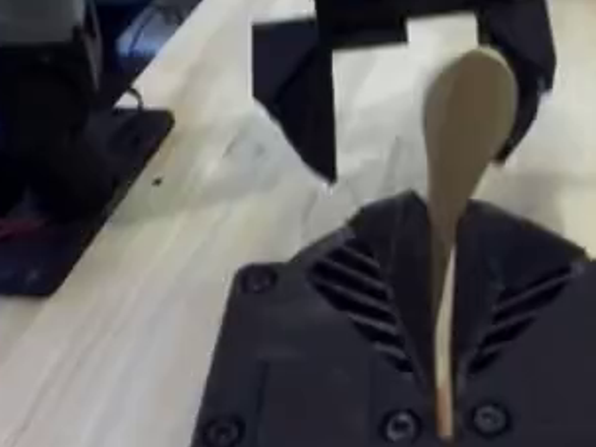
**Question:** How far is the point at <73, 327> from me, looking through this camera? [inches]
**Answer:** about 19.9 in

**Question:** Which is more close to camera, the point at <16, 353> or the point at <591, 83>?
**Answer:** the point at <16, 353>

**Question:** Find the distance between the point at <130, 50> and the point at <431, 60>. [inches]
**Answer:** about 28.7 in

